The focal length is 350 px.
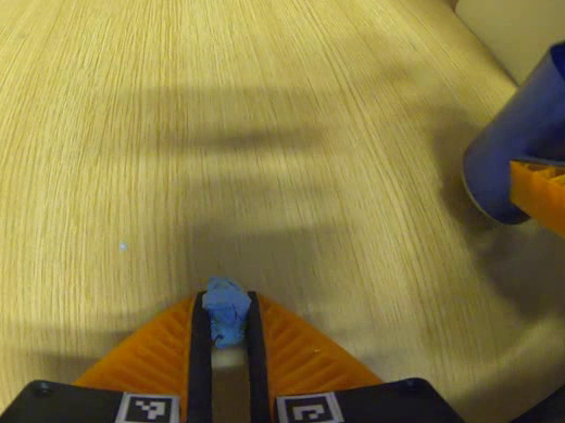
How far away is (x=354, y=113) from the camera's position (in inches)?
7.61

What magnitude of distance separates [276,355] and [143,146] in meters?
0.128

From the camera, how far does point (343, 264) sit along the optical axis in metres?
0.156

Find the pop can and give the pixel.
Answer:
(556, 120)

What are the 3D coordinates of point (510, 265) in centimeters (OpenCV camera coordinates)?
(12.9, 4.0, 16.5)

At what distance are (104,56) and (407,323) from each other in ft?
0.811

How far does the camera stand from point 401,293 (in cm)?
15.3

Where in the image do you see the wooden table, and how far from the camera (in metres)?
(181, 115), 0.175 metres

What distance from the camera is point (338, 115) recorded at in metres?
0.191

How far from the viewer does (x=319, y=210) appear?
0.544 feet

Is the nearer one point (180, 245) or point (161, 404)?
point (161, 404)

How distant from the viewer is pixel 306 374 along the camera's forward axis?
90 millimetres

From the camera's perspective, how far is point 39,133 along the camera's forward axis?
0.509 ft

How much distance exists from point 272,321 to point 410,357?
0.076 metres

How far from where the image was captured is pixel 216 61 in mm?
193

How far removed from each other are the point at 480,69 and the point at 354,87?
12.7 cm

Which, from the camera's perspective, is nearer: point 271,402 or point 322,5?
point 271,402

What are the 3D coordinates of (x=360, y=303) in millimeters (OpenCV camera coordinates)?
(36, 47, 150)

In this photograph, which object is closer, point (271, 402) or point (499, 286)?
point (271, 402)
